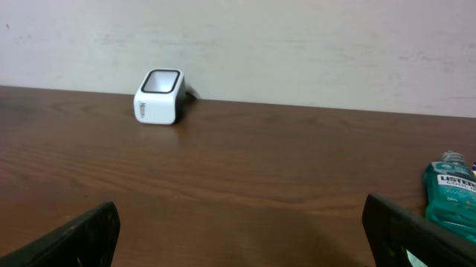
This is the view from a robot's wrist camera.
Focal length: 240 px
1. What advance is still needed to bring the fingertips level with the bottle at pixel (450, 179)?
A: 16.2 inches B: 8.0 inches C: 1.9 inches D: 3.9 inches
B
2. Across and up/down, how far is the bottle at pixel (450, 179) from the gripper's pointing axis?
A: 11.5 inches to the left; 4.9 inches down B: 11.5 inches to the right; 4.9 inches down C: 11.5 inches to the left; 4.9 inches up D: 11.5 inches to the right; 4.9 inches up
B
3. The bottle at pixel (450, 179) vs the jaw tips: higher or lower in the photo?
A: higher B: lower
A
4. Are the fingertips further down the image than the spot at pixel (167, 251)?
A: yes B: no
B
